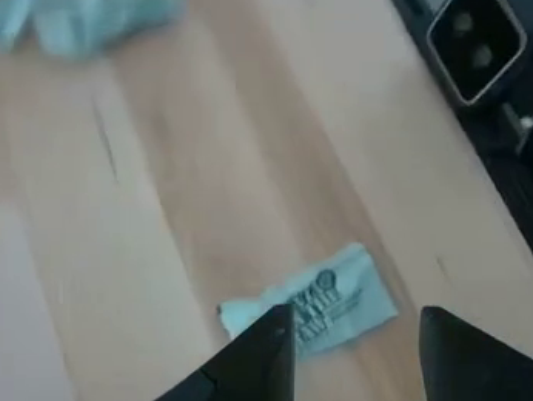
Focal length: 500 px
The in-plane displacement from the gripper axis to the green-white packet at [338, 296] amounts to 1 mm left and 27 mm down.
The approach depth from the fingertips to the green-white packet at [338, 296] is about 71 mm.
